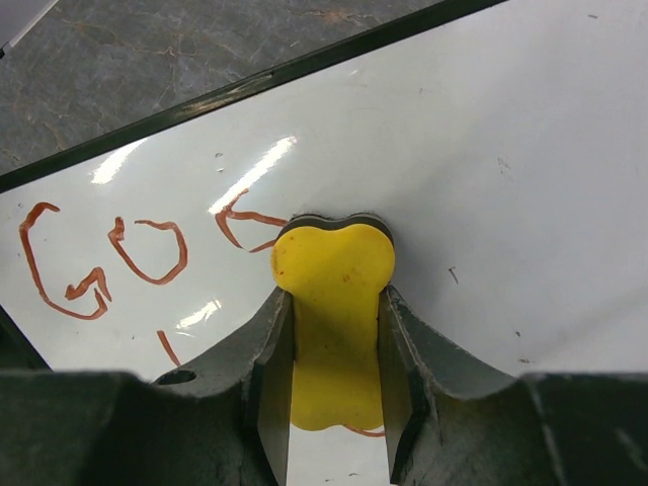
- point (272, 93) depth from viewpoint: 5.6 in
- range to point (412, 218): 6.2 in
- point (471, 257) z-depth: 6.5 in
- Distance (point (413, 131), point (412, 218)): 1.2 in
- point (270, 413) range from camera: 3.2 in
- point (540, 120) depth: 5.6 in
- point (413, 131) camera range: 5.7 in
